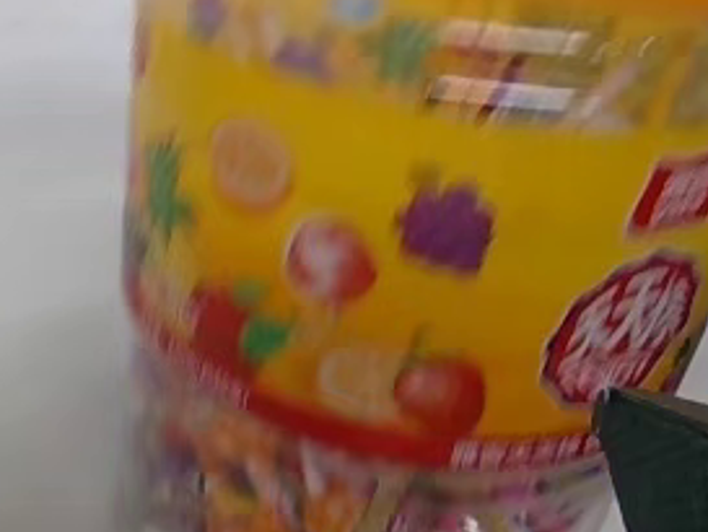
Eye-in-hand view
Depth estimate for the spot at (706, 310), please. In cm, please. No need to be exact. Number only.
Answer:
20
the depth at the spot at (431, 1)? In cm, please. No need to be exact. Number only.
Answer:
15
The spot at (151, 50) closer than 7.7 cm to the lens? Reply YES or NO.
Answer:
NO
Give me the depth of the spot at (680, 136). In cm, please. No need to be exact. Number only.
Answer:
17
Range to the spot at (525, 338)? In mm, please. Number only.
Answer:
178
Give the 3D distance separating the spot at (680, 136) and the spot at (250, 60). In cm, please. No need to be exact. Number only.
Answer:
7
